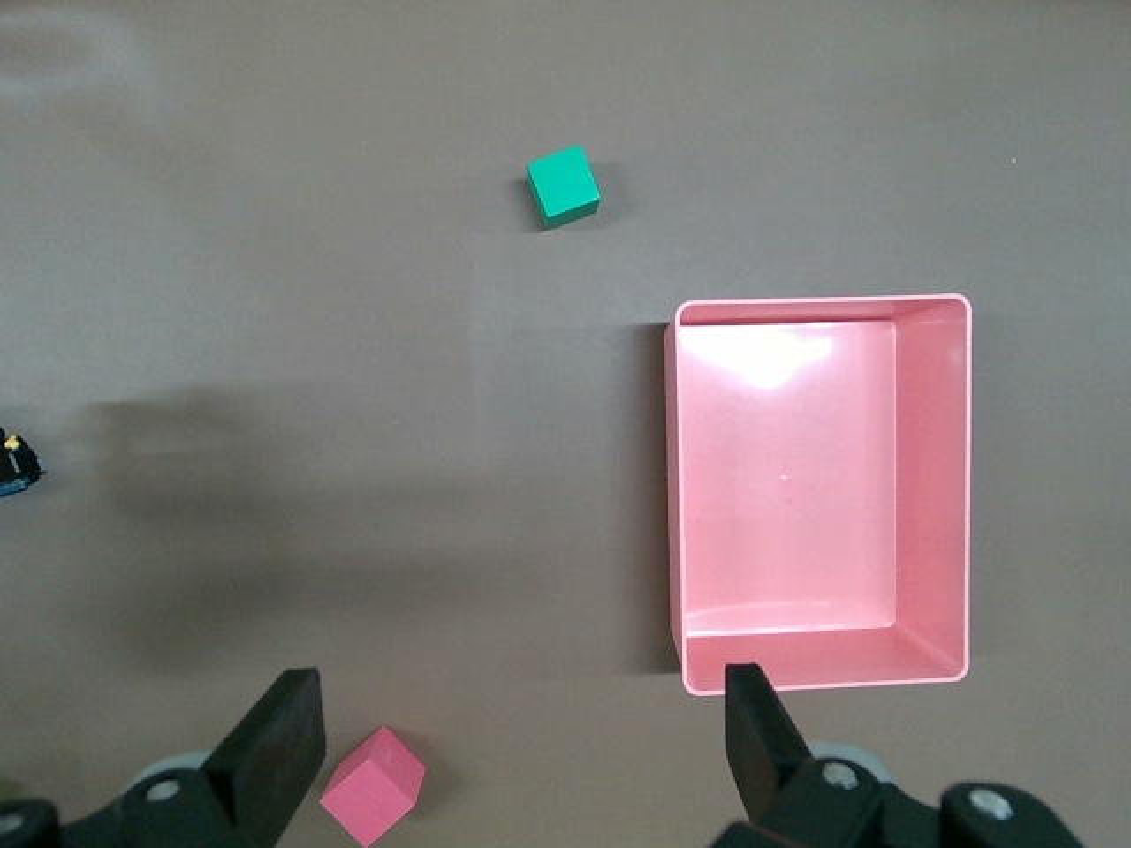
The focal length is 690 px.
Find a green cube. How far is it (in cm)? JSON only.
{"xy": [562, 184], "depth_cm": 57.9}
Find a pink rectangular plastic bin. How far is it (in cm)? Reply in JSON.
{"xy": [819, 414], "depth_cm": 64.4}
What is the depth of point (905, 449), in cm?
64.0
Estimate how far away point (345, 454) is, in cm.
63.0
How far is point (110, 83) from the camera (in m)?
0.598
